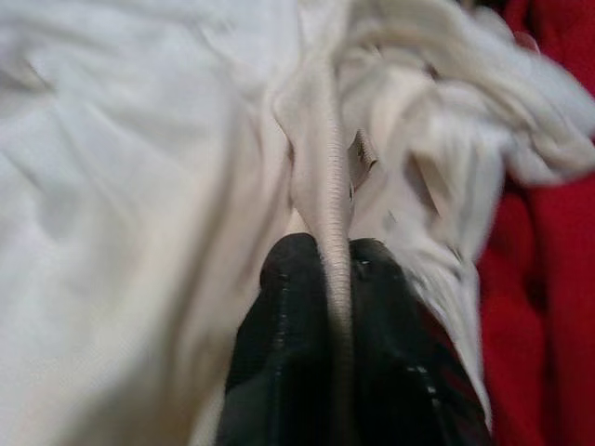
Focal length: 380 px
Prompt: Pixel (477, 130) further away than pixel (316, 185)?
1: Yes 2: No
Response: 1

Prompt: how far away is pixel (495, 50) from the camera in this shot
1: 131 millimeters 2: 54 millimeters 3: 84 millimeters 4: 35 millimeters
Response: 1

Prompt: From this vantage point, how far off is pixel (576, 150)?
1: 208 millimeters 2: 73 millimeters 3: 352 millimeters 4: 123 millimeters
Response: 4

Prompt: Camera distance of pixel (13, 62)?
1: 37 millimeters 2: 137 millimeters 3: 57 millimeters 4: 89 millimeters
Response: 2

Prompt: what is distance of pixel (109, 145) to the camera
1: 80 millimeters 2: 120 millimeters
Response: 2

Prompt: Looking at this photo, what's the depth of pixel (424, 276)?
1: 64 millimeters 2: 175 millimeters 3: 105 millimeters
Response: 3

